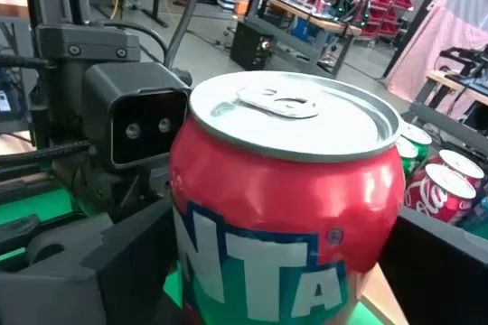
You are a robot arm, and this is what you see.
the green Sprite can located at [413, 134] lateral displacement - Right by 207 mm.
the Coca-Cola can located at [439, 193] lateral displacement - Right by 186 mm.
distance, fingertips to the red can located at [286, 183] - 48 mm.
